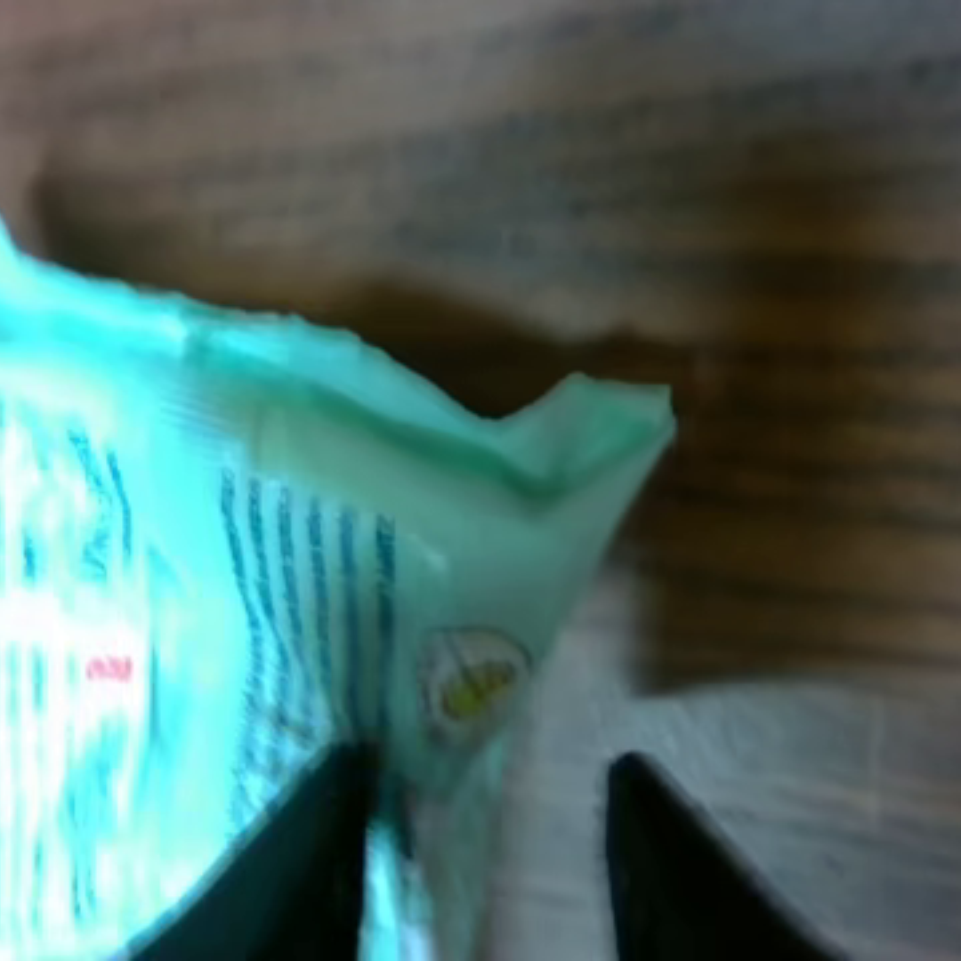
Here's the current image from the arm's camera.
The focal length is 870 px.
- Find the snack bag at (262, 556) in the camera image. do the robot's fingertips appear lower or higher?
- lower
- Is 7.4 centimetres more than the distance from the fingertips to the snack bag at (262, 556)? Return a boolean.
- true
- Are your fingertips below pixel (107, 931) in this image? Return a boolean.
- false
